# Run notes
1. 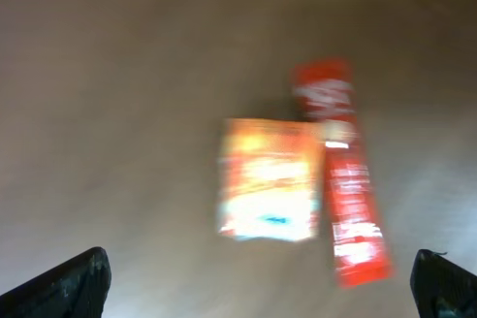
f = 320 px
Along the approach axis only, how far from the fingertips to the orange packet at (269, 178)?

9.4cm.

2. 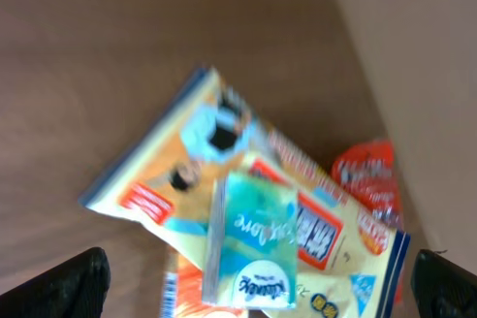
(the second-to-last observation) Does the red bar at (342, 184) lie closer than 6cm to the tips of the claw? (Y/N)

N.

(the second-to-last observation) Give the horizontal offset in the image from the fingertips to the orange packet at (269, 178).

0.4cm right.

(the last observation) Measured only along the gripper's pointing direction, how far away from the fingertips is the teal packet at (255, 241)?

7.3cm.

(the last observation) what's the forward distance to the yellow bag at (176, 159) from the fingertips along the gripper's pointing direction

11.6cm.

